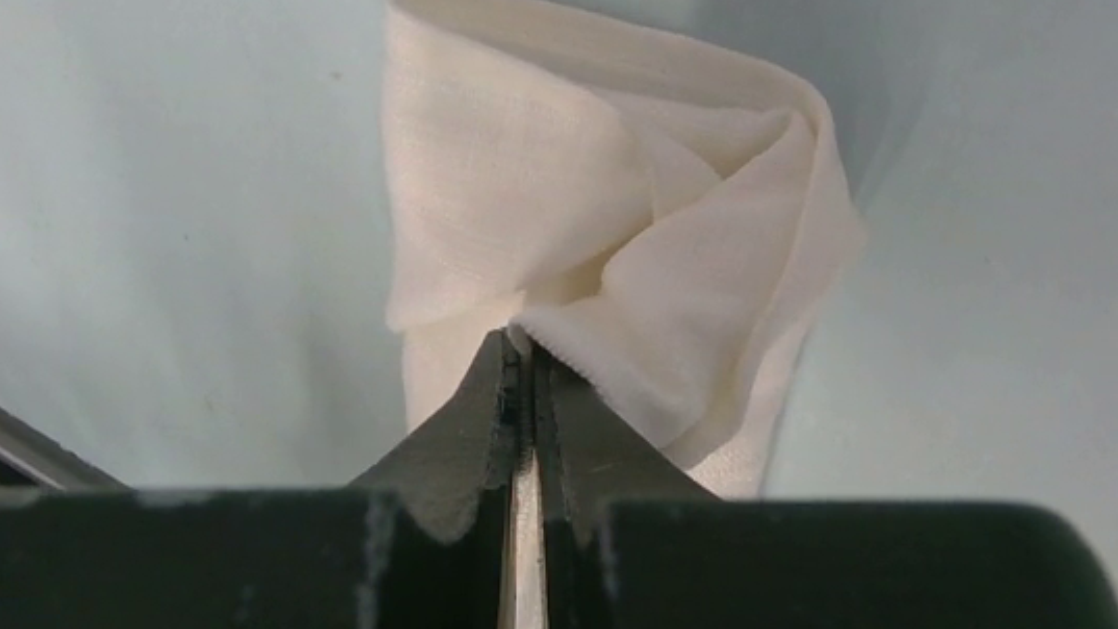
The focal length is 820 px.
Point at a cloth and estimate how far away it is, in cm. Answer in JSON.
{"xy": [621, 190], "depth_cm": 14.9}
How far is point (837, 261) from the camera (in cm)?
14.3
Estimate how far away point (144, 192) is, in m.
0.25
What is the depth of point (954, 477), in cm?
16.6
